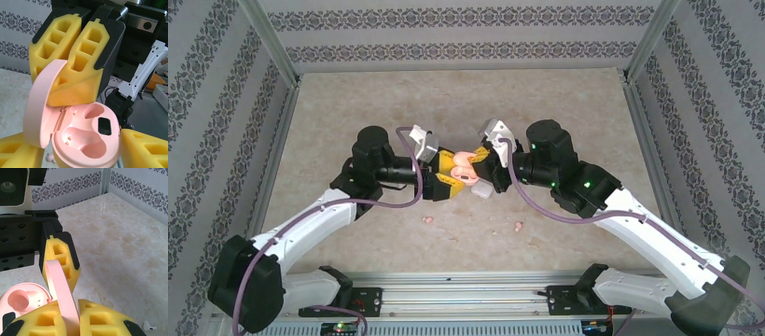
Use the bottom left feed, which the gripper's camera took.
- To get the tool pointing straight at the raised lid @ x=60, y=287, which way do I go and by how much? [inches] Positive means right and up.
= -0.3, +0.9
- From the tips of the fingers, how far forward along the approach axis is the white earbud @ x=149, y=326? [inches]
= 5.9
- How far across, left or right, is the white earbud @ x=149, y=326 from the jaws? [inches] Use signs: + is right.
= +7.2
